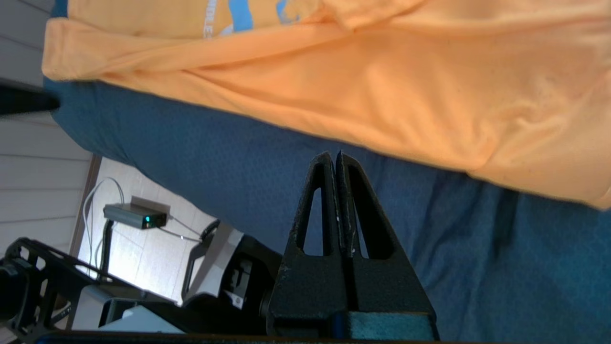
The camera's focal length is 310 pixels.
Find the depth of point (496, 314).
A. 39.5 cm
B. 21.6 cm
B.
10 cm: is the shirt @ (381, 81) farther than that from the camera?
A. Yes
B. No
A.
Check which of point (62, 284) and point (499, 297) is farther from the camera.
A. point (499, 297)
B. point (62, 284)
B.
